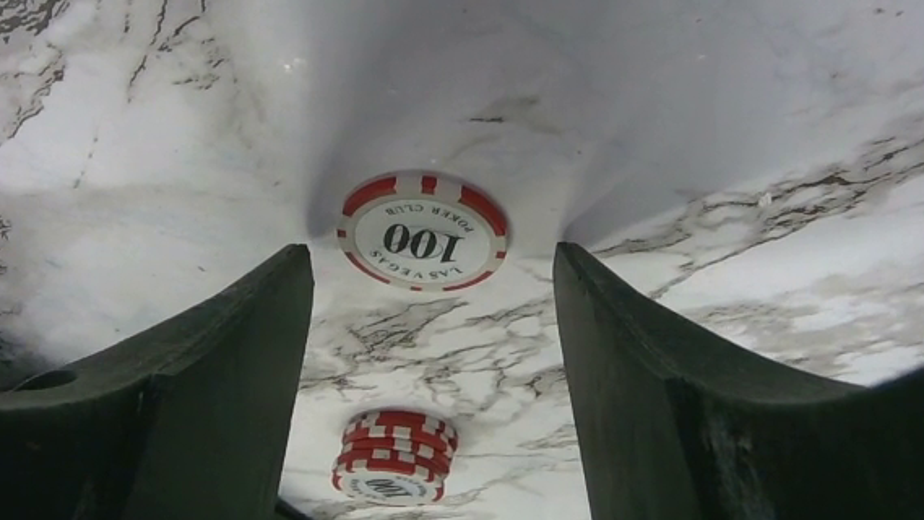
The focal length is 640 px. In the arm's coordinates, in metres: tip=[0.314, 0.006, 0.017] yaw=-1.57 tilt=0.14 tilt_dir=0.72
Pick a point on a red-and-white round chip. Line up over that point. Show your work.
Red-and-white round chip: pixel (416, 229)
Where the gripper would land: (434, 247)
Gap right in the picture: about -0.004 m
Gap up in the picture: about 0.006 m
Picture right, in the arm's axes = (cos(yaw), sin(yaw)) = (cos(-1.57), sin(-1.57)) = (0.001, -1.000)
Picture up, in the arm's axes = (-sin(yaw), cos(yaw)) = (1.000, 0.001)
Move = gap right * picture right + gap up * picture up = -0.004 * (0.001, -1.000) + 0.006 * (1.000, 0.001) = (0.006, 0.004) m
Target = tip + move = (0.314, 0.006) + (0.006, 0.004) = (0.320, 0.010) m
Distance to move = sqrt(0.006^2 + 0.004^2) = 0.007 m
Already lined up (within 0.02 m)? 0.007 < 0.02, so yes
